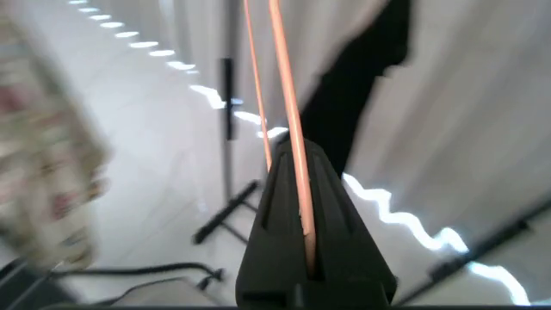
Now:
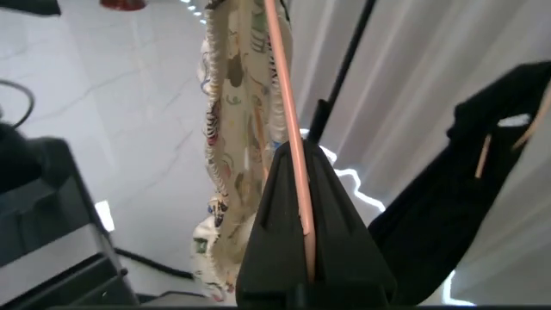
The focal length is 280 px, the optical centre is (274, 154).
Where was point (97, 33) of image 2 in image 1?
out of view
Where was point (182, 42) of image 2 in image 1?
[75, 36]
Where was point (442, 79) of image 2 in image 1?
[338, 20]
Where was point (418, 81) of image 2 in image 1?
[319, 26]
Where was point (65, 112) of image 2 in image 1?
out of view
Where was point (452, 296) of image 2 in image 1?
[391, 210]
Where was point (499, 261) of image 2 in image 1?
[418, 168]
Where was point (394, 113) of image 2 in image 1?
[306, 62]
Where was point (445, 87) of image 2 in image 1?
[342, 26]
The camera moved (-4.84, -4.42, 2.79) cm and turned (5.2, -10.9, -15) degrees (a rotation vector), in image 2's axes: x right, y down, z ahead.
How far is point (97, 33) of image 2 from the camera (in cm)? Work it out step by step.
Same point in image 1: out of view, so can't triangulate
Depth ~ 203.0 cm
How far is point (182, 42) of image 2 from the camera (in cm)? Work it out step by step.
Same point in image 1: (75, 36)
Lens distortion: small
Corrected for the turn = (75, 36) rotated by (-5.2, 10.9, 15) degrees = (179, 40)
Disparity in x = 179 - 182 = -3 px, too small to triangulate
Depth ~ 216.6 cm
